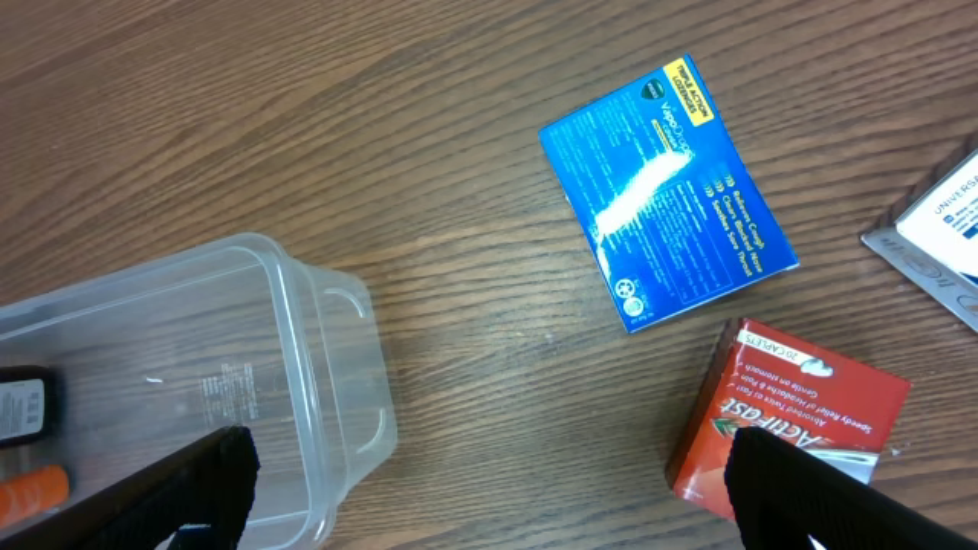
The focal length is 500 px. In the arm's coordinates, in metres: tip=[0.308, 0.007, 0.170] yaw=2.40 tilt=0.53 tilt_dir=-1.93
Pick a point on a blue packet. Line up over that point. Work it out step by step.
Blue packet: at (688, 242)
Going straight down, the gripper lands at: (558, 357)
Gap right in the picture ≈ 0.063 m
Gap up in the picture ≈ 0.059 m
Picture right, in the arm's axes = (cos(yaw), sin(yaw)) = (cos(2.40), sin(2.40)) = (-0.737, 0.675)
Picture up, in the arm's axes = (-sin(yaw), cos(yaw)) = (-0.675, -0.737)
Move = gap right · picture right + gap up · picture up = 0.063 · (-0.737, 0.675) + 0.059 · (-0.675, -0.737) = (-0.086, -0.001) m
Target = tip + move = (0.308, 0.007) + (-0.086, -0.001) = (0.222, 0.006) m
Length of the move = √((-0.086)² + (-0.001)²) = 0.086 m
Lined up before moving (within 0.02 m)? 0.086 ≥ 0.02, so no
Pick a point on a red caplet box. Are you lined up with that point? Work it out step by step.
Red caplet box: at (783, 387)
Going straight down, the gripper lands at: (558, 357)
Gap right in the picture ≈ 0.101 m
Gap up in the picture ≈ -0.007 m
Picture right, in the arm's axes = (cos(yaw), sin(yaw)) = (cos(2.40), sin(2.40)) = (-0.737, 0.675)
Picture up, in the arm's axes = (-sin(yaw), cos(yaw)) = (-0.675, -0.737)
Move = gap right · picture right + gap up · picture up = 0.101 · (-0.737, 0.675) + (-0.007) · (-0.675, -0.737) = (-0.070, 0.073) m
Target = tip + move = (0.308, 0.007) + (-0.070, 0.073) = (0.238, 0.080) m
Length of the move = √((-0.070)² + 0.073²) = 0.101 m
Lined up (within 0.02 m)? 0.101 ≥ 0.02, so no
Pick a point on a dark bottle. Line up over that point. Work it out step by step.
Dark bottle: at (28, 396)
Going straight down, the gripper lands at: (558, 357)
Gap right in the picture ≈ -0.358 m
Gap up in the picture ≈ -0.035 m
Picture right, in the arm's axes = (cos(yaw), sin(yaw)) = (cos(2.40), sin(2.40)) = (-0.737, 0.675)
Picture up, in the arm's axes = (-sin(yaw), cos(yaw)) = (-0.675, -0.737)
Move = gap right · picture right + gap up · picture up = -0.358 · (-0.737, 0.675) + (-0.035) · (-0.675, -0.737) = (0.287, -0.216) m
Target = tip + move = (0.308, 0.007) + (0.287, -0.216) = (0.595, -0.209) m
Length of the move = √(0.287² + (-0.216)²) = 0.359 m
Lined up before moving (within 0.02 m)? 0.359 ≥ 0.02, so no
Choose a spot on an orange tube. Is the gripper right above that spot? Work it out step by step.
Orange tube: at (35, 491)
Going straight down, the gripper lands at: (558, 357)
Gap right in the picture ≈ -0.353 m
Gap up in the picture ≈ -0.100 m
Picture right, in the arm's axes = (cos(yaw), sin(yaw)) = (cos(2.40), sin(2.40)) = (-0.737, 0.675)
Picture up, in the arm's axes = (-sin(yaw), cos(yaw)) = (-0.675, -0.737)
Move = gap right · picture right + gap up · picture up = -0.353 · (-0.737, 0.675) + (-0.100) · (-0.675, -0.737) = (0.328, -0.165) m
Target = tip + move = (0.308, 0.007) + (0.328, -0.165) = (0.636, -0.158) m
Length of the move = √(0.328² + (-0.165)²) = 0.367 m
Lined up (within 0.02 m)? 0.367 ≥ 0.02, so no
